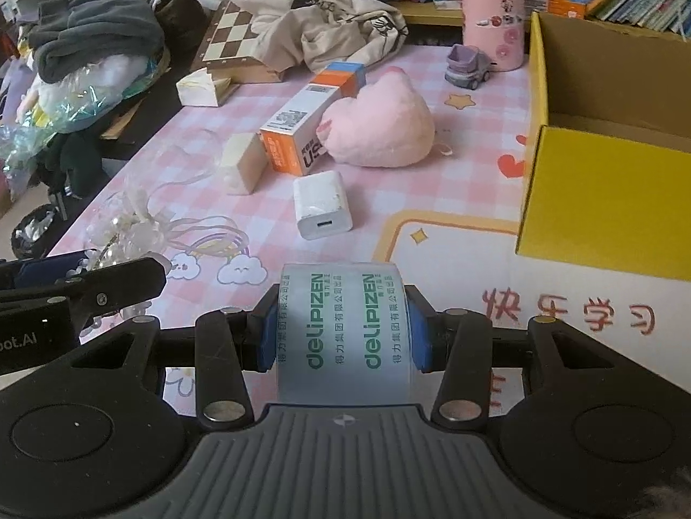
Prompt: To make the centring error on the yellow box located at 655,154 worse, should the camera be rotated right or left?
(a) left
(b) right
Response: a

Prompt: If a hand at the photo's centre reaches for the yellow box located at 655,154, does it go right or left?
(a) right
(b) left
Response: a

